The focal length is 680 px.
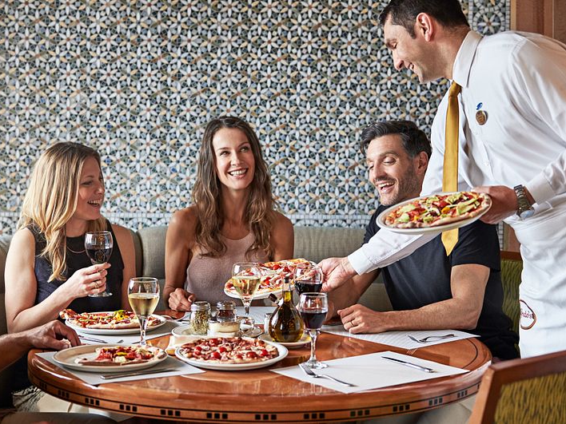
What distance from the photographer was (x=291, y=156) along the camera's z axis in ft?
13.6

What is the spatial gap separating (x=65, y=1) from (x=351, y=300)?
259 cm

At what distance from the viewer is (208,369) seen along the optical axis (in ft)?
5.86

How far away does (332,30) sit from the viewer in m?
4.13

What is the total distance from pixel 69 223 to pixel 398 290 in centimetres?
143

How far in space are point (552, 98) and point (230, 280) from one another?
130cm

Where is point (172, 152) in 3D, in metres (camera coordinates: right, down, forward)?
(-0.68, -0.37, 4.16)

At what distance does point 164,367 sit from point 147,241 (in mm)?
2187

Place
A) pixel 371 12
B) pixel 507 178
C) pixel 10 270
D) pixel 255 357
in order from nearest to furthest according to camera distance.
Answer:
pixel 255 357 < pixel 507 178 < pixel 10 270 < pixel 371 12

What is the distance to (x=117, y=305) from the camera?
9.70 ft

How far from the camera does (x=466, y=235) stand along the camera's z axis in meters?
2.67

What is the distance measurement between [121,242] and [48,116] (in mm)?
1486

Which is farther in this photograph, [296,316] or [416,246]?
[416,246]

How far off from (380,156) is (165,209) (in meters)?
1.59

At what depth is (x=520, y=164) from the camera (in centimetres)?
217

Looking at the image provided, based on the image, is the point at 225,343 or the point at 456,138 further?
the point at 456,138

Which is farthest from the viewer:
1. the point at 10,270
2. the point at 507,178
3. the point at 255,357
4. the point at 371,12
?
the point at 371,12

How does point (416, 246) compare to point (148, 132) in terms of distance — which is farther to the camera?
point (148, 132)

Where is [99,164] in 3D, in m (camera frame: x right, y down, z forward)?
(-0.81, -0.21, 2.98)

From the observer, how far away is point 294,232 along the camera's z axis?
13.1ft

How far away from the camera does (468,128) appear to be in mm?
2448

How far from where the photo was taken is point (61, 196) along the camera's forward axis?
111 inches

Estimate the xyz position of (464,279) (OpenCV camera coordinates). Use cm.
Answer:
(68, 25, 257)
